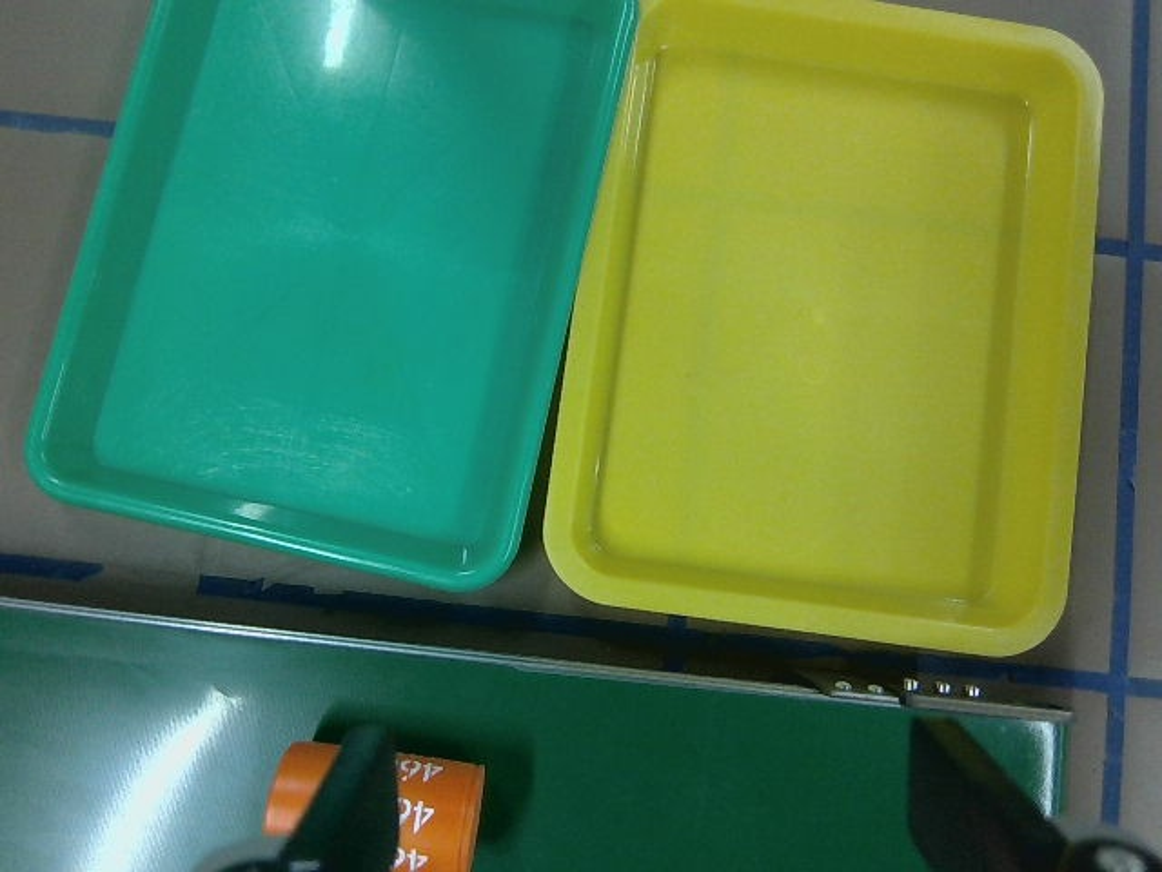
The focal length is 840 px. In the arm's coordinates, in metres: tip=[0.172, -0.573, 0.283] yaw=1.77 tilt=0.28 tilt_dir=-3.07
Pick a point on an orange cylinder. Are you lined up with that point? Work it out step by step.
Orange cylinder: pixel (442, 791)
Going straight down, the gripper lands at: (594, 636)
Error right in the picture ≈ -0.066 m
Error up in the picture ≈ -0.052 m
Picture right, in the arm's axes = (cos(yaw), sin(yaw)) = (cos(1.77), sin(1.77)) = (-0.198, 0.980)
Picture up, in the arm's axes = (-sin(yaw), cos(yaw)) = (-0.980, -0.198)
Move = error right * picture right + error up * picture up = -0.066 * (-0.198, 0.980) + (-0.052) * (-0.980, -0.198) = (0.064, -0.054) m
Target = tip + move = (0.172, -0.573) + (0.064, -0.054) = (0.236, -0.627) m
Distance to move = sqrt(0.064^2 + (-0.054)^2) = 0.084 m
Lined up (within 0.02 m)? 0.084 >= 0.02, so no
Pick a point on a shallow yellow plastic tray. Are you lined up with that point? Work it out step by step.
Shallow yellow plastic tray: pixel (821, 404)
Going straight down, the gripper lands at: (594, 636)
Error right in the picture ≈ 0.123 m
Error up in the picture ≈ 0.119 m
Picture right, in the arm's axes = (cos(yaw), sin(yaw)) = (cos(1.77), sin(1.77)) = (-0.198, 0.980)
Picture up, in the arm's axes = (-sin(yaw), cos(yaw)) = (-0.980, -0.198)
Move = error right * picture right + error up * picture up = 0.123 * (-0.198, 0.980) + 0.119 * (-0.980, -0.198) = (-0.141, 0.097) m
Target = tip + move = (0.172, -0.573) + (-0.141, 0.097) = (0.031, -0.476) m
Distance to move = sqrt((-0.141)^2 + 0.097^2) = 0.171 m
Lined up (within 0.02 m)? 0.171 >= 0.02, so no
